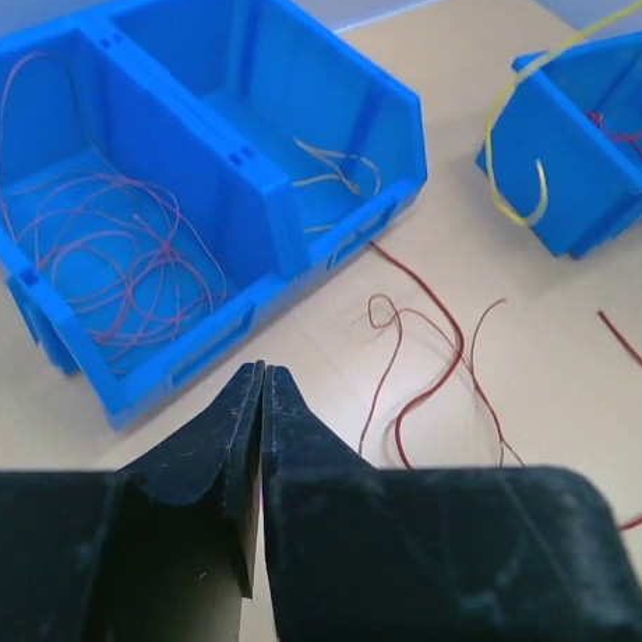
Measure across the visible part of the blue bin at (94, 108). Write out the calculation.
Actual size ≈ 25.1 cm
Opposite edges: (61, 18), (290, 302)
Size in pixels = √((290 − 61)² + (302 − 18)²) = 365 px
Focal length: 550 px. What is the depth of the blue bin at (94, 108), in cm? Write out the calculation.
Depth = focal length × actual size / size in pixels = 550 × 25.1 / 365 = 37.8 cm
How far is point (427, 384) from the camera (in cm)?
41.1
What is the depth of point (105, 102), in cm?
40.5
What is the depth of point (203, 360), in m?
0.358
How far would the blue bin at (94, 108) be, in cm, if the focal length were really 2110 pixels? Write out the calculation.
Depth = focal length × actual size / size in pixels = 2110 × 25.1 / 365 = 145.1 cm
